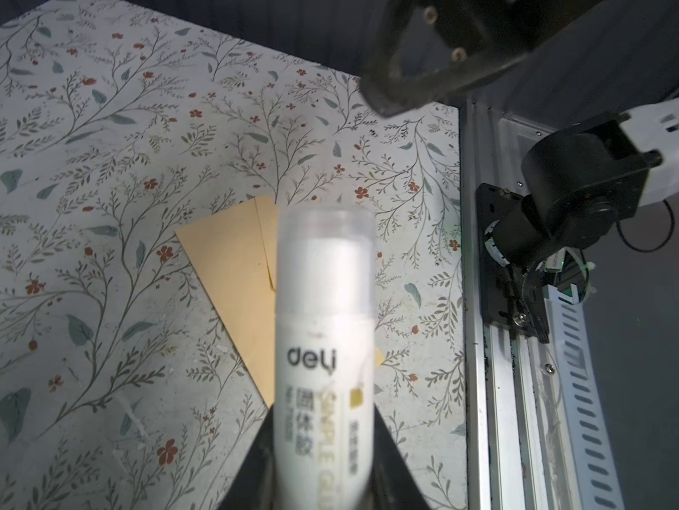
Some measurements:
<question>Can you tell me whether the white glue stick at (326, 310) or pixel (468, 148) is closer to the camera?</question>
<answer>Looks like the white glue stick at (326, 310).</answer>
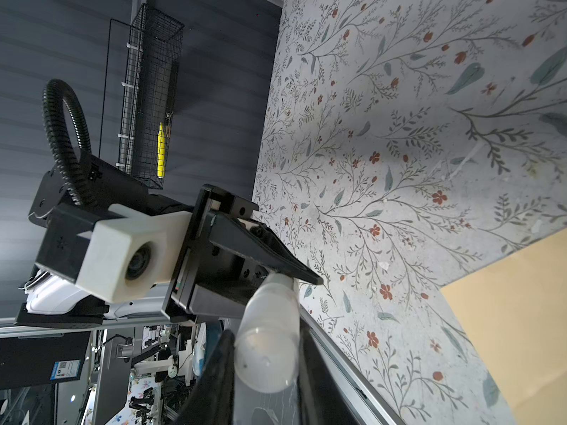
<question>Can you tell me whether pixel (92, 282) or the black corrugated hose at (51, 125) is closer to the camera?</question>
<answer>Looks like pixel (92, 282).</answer>
